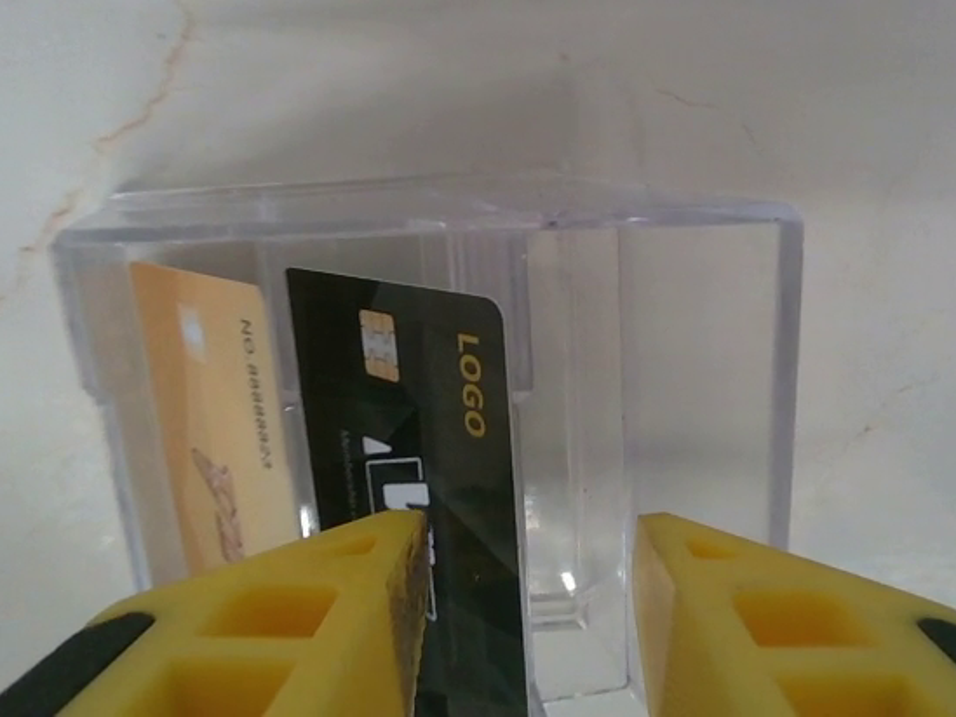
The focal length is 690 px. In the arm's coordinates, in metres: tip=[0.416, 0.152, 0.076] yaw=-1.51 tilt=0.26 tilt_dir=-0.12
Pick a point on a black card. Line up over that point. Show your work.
Black card: at (430, 423)
Going straight down, the gripper lands at: (529, 516)
Error right in the image ≈ -0.014 m
Error up in the image ≈ 0.013 m
Image right, in the arm's axes = (cos(yaw), sin(yaw)) = (cos(-1.51), sin(-1.51)) = (0.061, -0.998)
Image up, in the arm's axes = (-sin(yaw), cos(yaw)) = (0.998, 0.061)
Move = error right × image right + error up × image up = -0.014 × (0.061, -0.998) + 0.013 × (0.998, 0.061) = (0.012, 0.015) m
New position = tip + move = (0.416, 0.152) + (0.012, 0.015) = (0.428, 0.167) m
Distance to move = √(0.012² + 0.015²) = 0.019 m
Lined up already (within 0.02 m)? 0.019 < 0.02, so yes
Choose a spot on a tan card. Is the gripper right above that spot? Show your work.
Tan card: at (204, 404)
Going straight down, the gripper lands at: (529, 516)
Error right in the image ≈ -0.058 m
Error up in the image ≈ 0.009 m
Image right, in the arm's axes = (cos(yaw), sin(yaw)) = (cos(-1.51), sin(-1.51)) = (0.061, -0.998)
Image up, in the arm's axes = (-sin(yaw), cos(yaw)) = (0.998, 0.061)
Move = error right × image right + error up × image up = -0.058 × (0.061, -0.998) + 0.009 × (0.998, 0.061) = (0.005, 0.058) m
New position = tip + move = (0.416, 0.152) + (0.005, 0.058) = (0.421, 0.210) m
Distance to move = √(0.005² + 0.058²) = 0.058 m
Lined up (within 0.02 m)? 0.058 ≥ 0.02, so no
